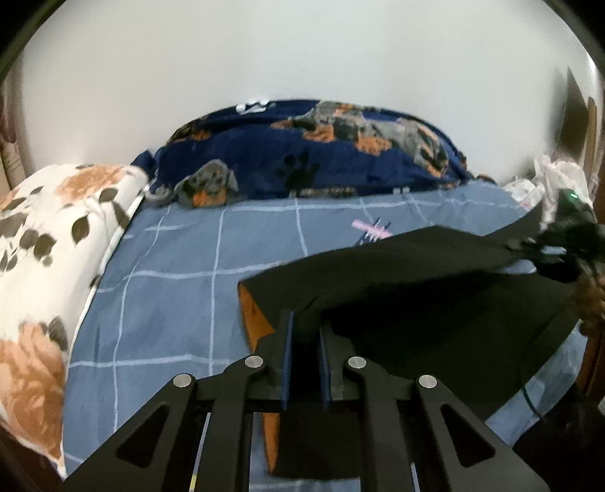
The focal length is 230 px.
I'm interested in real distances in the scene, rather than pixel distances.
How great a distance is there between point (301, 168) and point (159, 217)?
0.915 ft

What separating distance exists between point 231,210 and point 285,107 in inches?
10.73

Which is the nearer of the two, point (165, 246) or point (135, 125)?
point (165, 246)

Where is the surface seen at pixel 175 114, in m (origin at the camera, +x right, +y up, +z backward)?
(-0.298, 0.331, -0.408)

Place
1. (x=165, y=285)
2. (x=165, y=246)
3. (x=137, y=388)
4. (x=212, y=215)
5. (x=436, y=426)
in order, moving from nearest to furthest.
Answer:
(x=436, y=426), (x=137, y=388), (x=165, y=285), (x=165, y=246), (x=212, y=215)

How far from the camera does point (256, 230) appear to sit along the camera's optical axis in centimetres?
34.6

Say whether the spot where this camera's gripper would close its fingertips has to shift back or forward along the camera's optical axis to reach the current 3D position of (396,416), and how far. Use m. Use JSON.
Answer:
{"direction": "back", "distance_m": 0.081}

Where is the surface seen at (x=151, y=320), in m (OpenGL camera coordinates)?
(-0.176, -0.074, -0.220)

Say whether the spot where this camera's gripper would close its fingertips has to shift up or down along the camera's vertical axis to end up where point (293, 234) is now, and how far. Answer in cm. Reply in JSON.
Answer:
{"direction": "up", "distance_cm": 6.7}

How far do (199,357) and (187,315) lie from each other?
56mm

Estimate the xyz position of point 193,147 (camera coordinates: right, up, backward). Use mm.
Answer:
(-233, 229, -413)

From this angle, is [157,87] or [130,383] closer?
[130,383]

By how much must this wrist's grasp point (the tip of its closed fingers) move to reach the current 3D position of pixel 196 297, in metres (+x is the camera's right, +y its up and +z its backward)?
(-0.127, -0.015, -0.124)

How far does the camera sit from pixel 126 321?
0.21 meters

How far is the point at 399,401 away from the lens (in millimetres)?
61

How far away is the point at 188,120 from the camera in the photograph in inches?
16.89

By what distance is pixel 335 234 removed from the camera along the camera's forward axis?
351 mm

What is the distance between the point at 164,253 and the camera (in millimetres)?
303

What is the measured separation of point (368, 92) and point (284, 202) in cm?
38.8

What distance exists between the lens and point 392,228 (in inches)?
14.72

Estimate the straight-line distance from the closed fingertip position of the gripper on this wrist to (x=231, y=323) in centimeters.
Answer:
13.5

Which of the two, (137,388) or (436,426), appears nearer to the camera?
(436,426)

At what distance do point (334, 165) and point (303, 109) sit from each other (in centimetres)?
17.5

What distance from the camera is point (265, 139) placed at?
0.38 meters

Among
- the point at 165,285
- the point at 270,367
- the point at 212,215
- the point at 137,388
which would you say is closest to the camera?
the point at 270,367

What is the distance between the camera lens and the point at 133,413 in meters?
0.14

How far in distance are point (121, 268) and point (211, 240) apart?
15.7 centimetres
